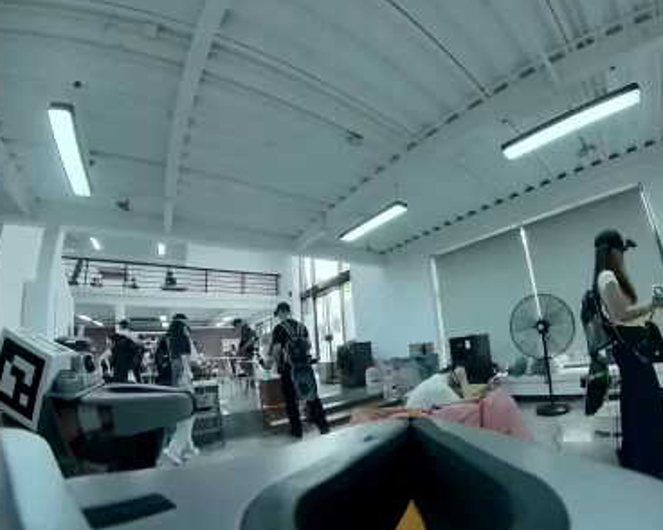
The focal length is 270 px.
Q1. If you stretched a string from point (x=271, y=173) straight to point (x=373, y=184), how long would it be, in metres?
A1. 1.140

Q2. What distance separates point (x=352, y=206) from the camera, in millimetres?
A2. 3449

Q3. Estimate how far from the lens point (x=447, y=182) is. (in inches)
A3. 123.3

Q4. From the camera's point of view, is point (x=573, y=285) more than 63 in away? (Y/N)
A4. Y

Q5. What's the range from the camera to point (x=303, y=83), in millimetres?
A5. 1903

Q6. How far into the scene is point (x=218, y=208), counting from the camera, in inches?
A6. 144.7

